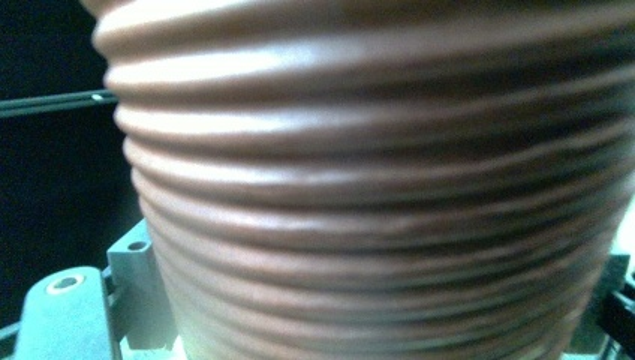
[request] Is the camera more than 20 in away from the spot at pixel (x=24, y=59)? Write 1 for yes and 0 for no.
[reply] 1
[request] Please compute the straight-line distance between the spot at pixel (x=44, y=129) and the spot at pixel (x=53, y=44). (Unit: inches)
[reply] 9.6 in
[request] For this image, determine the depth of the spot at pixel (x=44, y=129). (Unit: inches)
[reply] 37.3 in
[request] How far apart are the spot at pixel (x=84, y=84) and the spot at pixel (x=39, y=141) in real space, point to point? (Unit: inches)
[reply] 8.3 in
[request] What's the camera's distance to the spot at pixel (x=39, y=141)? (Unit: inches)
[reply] 37.3 in
